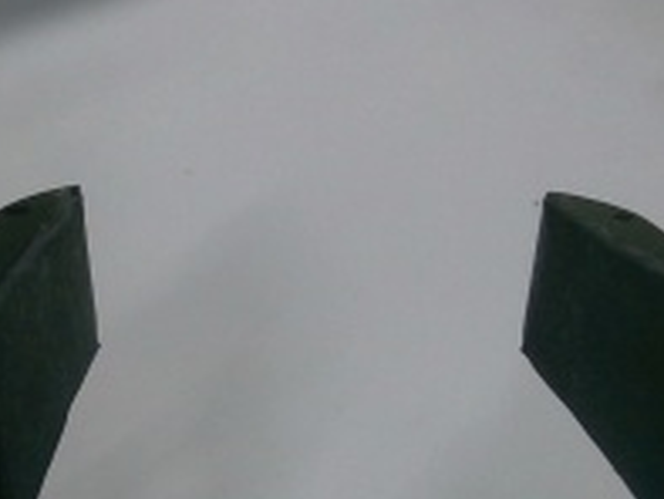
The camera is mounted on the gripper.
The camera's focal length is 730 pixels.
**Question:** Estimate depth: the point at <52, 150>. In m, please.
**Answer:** 0.178 meters.

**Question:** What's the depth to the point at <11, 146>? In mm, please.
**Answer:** That's 175 millimeters.

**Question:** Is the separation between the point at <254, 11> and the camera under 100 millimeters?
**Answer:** No.

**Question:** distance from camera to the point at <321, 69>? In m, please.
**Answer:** It's 0.223 meters away.

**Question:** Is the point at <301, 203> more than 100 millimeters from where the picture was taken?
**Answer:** Yes.

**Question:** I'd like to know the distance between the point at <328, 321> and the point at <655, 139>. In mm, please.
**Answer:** Straight line: 144 millimeters.

